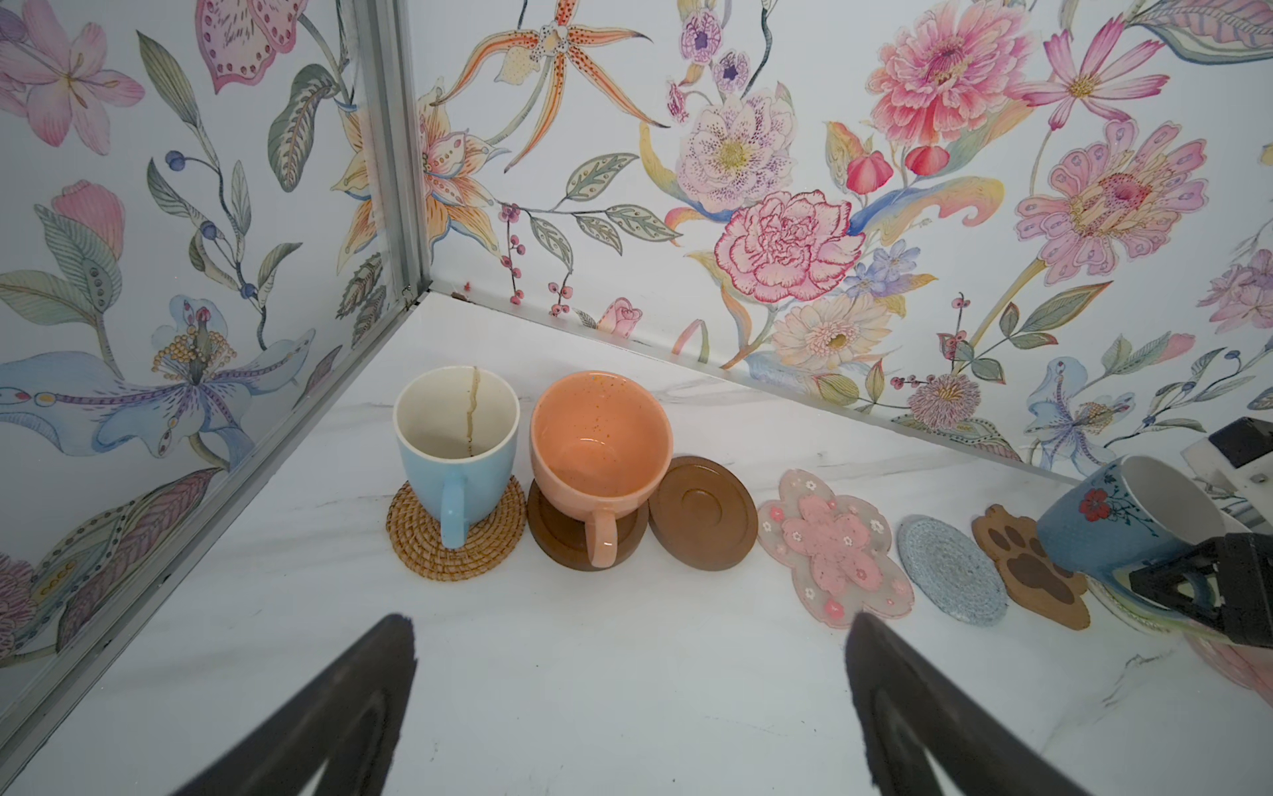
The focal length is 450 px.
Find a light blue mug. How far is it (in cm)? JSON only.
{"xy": [457, 410], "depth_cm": 35.8}
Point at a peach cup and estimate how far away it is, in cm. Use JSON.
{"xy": [599, 421], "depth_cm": 42.3}
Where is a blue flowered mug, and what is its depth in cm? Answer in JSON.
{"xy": [1120, 523], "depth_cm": 38.7}
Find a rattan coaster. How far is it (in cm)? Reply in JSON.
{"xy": [413, 529], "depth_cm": 35.4}
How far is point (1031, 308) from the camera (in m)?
0.519
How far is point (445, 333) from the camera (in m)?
0.517
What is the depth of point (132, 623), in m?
0.294
